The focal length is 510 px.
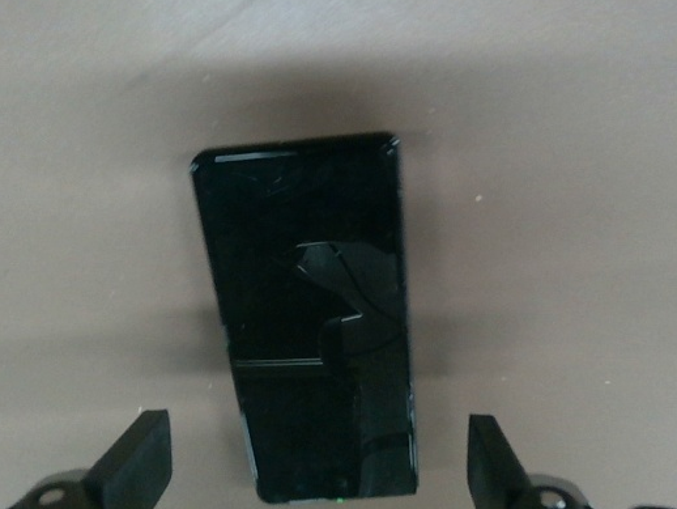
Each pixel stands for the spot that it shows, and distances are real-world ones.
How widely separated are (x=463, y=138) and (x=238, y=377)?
0.126 metres

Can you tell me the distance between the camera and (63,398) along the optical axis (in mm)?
219

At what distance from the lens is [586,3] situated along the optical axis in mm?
159

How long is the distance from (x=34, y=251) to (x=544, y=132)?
19.3 cm

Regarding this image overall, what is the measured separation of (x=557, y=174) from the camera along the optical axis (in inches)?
7.13

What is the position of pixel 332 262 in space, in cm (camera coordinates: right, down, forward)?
(-0.2, 0.3, 18.3)

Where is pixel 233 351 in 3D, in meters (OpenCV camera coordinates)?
(-0.041, 0.037, 0.199)

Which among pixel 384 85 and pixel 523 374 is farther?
pixel 523 374

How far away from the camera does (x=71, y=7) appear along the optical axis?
0.526 feet

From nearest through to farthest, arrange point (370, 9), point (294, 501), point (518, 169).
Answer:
point (370, 9) → point (518, 169) → point (294, 501)

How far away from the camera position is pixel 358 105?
0.172 meters

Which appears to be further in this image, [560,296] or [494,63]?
[560,296]

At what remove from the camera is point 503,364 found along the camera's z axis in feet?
0.701

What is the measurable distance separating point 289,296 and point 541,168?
0.104 metres

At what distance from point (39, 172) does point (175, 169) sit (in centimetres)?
4.8

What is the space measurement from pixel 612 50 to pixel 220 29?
0.429 ft

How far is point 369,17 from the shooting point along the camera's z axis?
0.529 feet

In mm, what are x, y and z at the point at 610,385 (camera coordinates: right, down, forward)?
(120, 57, 218)

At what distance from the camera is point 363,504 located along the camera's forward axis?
0.245 meters

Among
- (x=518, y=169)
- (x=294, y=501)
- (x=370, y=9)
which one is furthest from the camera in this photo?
(x=294, y=501)

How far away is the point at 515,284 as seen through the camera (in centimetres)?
19.9

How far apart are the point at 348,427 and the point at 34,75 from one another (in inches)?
6.85

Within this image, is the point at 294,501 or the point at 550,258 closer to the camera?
the point at 550,258
